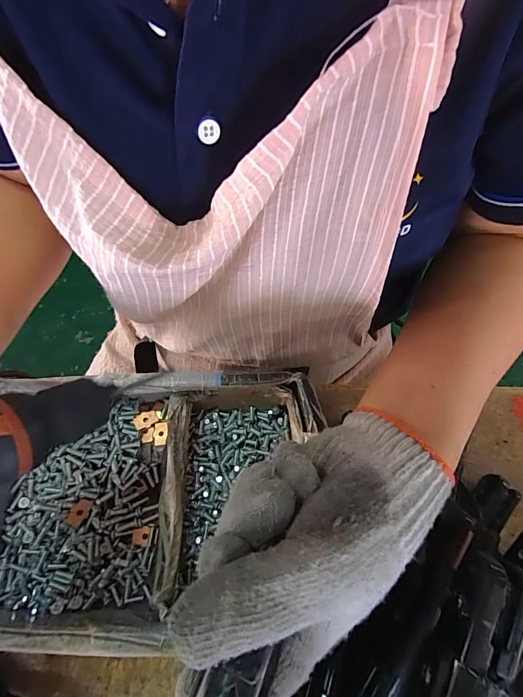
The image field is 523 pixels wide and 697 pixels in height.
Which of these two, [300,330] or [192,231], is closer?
[192,231]

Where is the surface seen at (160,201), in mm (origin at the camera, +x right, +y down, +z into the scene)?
(-53, -77, 191)

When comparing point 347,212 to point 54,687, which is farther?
point 54,687

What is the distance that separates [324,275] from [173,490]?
188 millimetres

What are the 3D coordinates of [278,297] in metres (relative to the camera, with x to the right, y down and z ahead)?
(0.010, -0.032, 0.228)

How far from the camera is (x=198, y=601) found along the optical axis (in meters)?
0.138

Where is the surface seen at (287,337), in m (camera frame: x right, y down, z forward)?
(0.020, -0.009, 0.275)

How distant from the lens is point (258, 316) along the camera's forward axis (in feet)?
0.798

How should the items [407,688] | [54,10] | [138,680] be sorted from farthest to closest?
[138,680]
[407,688]
[54,10]

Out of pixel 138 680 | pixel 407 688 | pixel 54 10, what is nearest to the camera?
pixel 54 10

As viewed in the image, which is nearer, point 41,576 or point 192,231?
point 192,231

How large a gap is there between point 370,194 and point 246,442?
0.712 feet

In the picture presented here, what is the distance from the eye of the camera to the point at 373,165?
16.1 centimetres

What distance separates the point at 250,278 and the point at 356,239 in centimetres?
6.1

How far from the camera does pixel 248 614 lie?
13.6 cm

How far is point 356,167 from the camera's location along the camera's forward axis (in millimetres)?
163

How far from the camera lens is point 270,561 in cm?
14.6

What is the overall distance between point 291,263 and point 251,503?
0.126 m

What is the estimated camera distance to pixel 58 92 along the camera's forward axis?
0.163 meters

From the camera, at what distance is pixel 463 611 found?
0.519ft

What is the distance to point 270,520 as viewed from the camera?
0.161 metres

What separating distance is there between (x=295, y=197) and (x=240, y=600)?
173 millimetres

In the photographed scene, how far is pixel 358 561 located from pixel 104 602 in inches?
8.74
